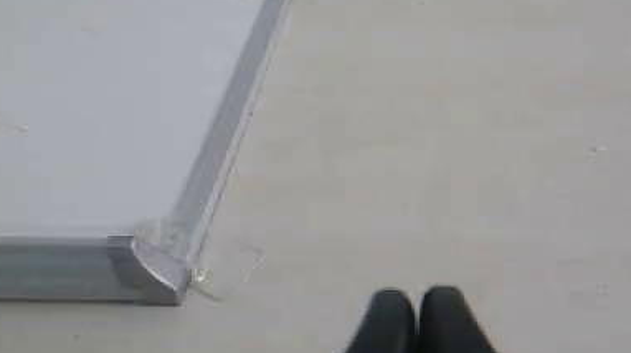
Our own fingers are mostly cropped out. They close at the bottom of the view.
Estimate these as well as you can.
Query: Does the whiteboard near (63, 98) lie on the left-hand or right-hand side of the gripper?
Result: left
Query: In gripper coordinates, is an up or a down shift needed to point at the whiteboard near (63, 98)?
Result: down
